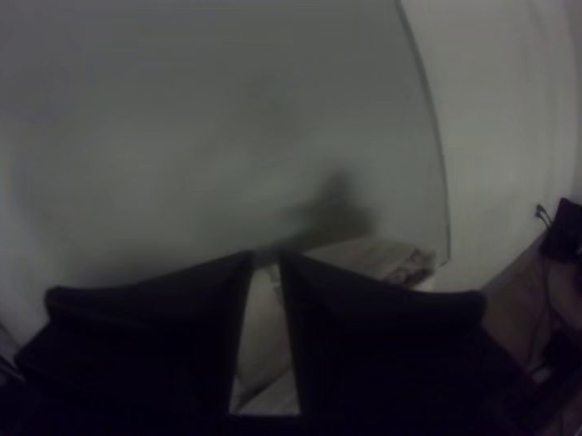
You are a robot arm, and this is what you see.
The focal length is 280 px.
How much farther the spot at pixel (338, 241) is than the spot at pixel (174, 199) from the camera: thirteen centimetres.
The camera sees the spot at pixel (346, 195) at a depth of sixty-two centimetres.
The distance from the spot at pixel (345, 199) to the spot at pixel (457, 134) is thirty-four centimetres.
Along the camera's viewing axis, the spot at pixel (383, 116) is fifty-four centimetres out.
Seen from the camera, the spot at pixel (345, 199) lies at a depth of sixty-two centimetres.
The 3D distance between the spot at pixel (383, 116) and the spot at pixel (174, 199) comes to forty-eight centimetres.
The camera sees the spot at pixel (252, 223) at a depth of sixty-one centimetres.
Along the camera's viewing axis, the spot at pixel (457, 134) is fifty-nine centimetres out.
